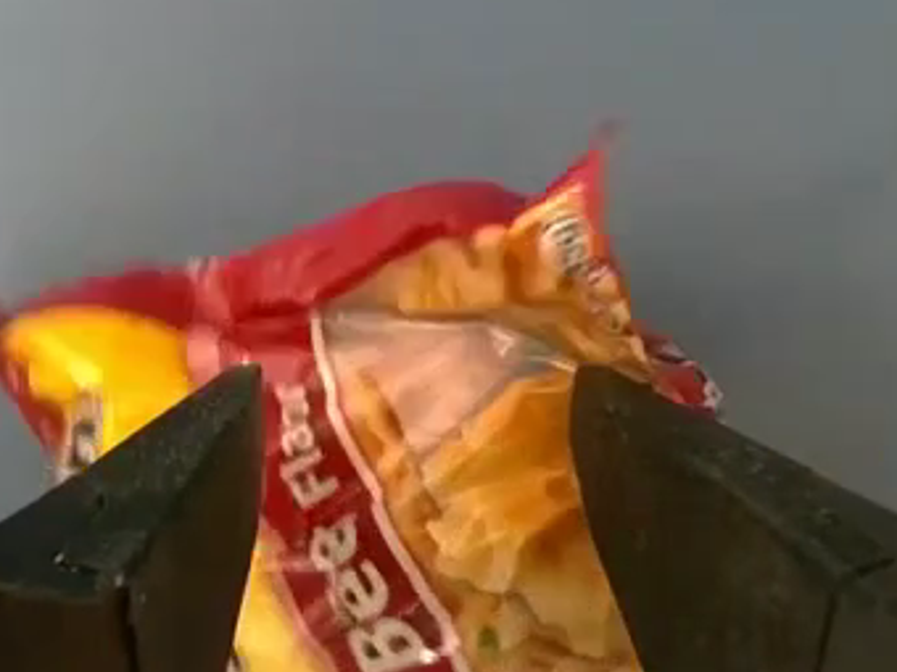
| the packet ahead of fingertips along the gripper's pointing direction | 0.011 m |
| vertical error from the gripper's centerline to the packet, wrist view | up 0.008 m |
